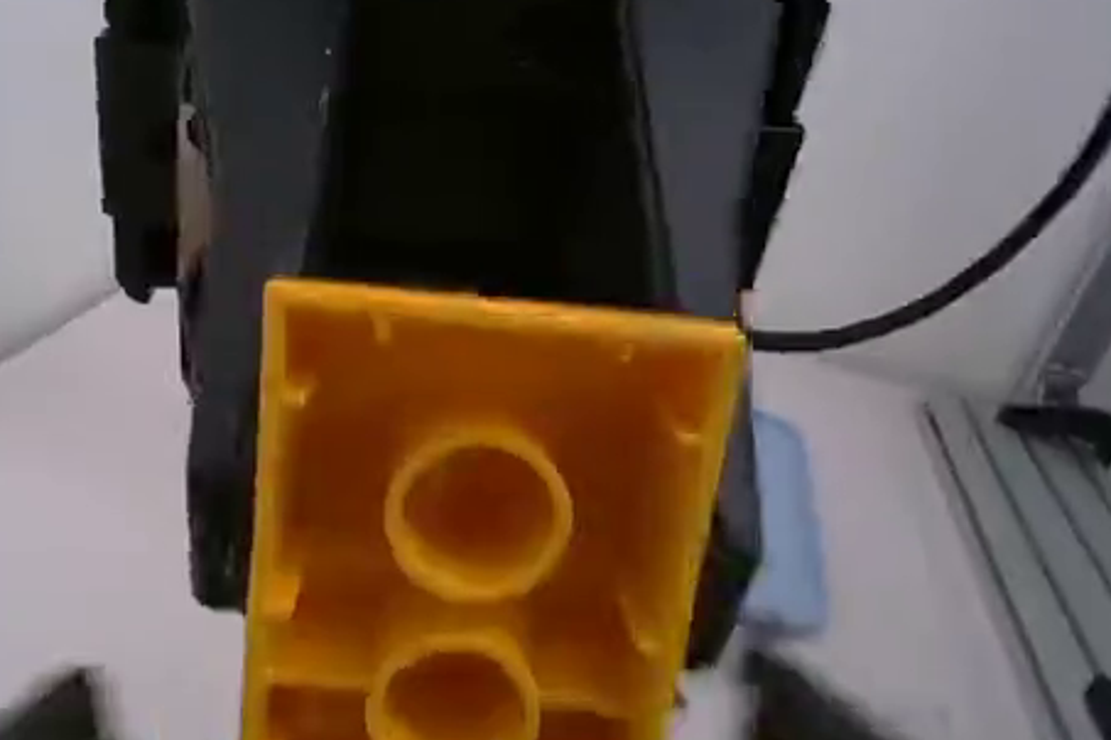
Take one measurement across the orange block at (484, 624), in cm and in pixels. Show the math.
Physical size ~ 2.9 cm
Endpoints: (249, 610), (685, 636)
Apparent size = sqrt((685 - 249)**2 + (636 - 610)**2) = 437 px
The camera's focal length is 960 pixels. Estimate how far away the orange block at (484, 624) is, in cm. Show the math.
Depth = focal length * physical size / apparent size = 960 * 2.9 / 437 = 6.4 cm
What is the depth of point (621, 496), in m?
0.066
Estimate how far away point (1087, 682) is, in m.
0.535
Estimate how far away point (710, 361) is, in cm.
6.2
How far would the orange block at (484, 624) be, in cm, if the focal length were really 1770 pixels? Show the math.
Depth = focal length * physical size / apparent size = 1770 * 2.9 / 437 = 11.7 cm
